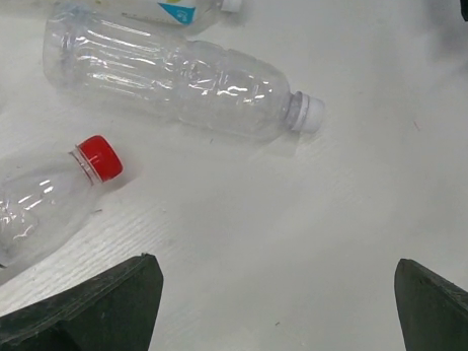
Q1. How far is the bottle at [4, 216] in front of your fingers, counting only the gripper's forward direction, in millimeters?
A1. Around 91 mm

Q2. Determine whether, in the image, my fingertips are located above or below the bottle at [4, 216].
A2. Below

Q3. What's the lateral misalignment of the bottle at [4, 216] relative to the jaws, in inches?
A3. Left by 7.0 in

